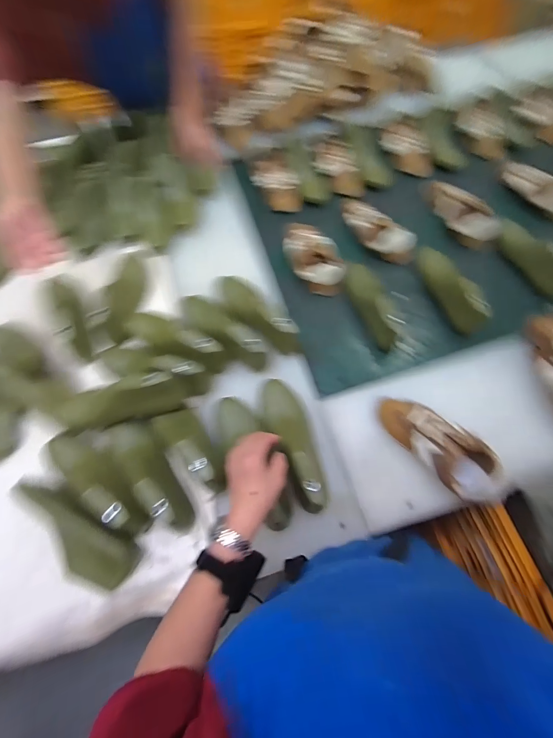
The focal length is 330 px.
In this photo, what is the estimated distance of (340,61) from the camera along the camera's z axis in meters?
0.959

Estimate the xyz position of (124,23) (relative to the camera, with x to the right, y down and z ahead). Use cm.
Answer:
(-34.2, -77.5, 74.0)

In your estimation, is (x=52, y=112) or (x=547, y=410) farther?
(x=52, y=112)

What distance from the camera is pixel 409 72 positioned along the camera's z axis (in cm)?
100.6

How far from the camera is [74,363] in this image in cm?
73.4

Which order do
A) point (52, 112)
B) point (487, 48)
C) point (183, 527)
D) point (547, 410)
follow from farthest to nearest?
point (52, 112)
point (487, 48)
point (547, 410)
point (183, 527)

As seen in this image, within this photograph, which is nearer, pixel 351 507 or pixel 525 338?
pixel 351 507

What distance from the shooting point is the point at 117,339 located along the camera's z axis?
71.0 centimetres

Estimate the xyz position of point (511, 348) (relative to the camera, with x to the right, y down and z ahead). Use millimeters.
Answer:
(465, -41, 651)

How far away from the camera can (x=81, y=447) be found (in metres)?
0.609

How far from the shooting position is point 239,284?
28.53 inches

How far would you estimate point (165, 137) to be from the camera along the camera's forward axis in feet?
2.985

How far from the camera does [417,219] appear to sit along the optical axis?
1022mm

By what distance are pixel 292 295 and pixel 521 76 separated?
119.7 cm

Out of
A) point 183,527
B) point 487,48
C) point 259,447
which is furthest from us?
point 487,48

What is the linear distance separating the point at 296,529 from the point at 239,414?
0.221m

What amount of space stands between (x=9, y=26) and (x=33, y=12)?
0.180 feet

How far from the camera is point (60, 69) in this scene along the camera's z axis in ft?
2.342

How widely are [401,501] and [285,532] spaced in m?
0.206

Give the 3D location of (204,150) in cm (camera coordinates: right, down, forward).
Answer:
(-20.0, -60.3, 91.0)

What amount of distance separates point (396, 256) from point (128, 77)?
78.8 centimetres

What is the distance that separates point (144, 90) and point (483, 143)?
0.955 meters

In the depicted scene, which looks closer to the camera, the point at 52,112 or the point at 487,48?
the point at 487,48
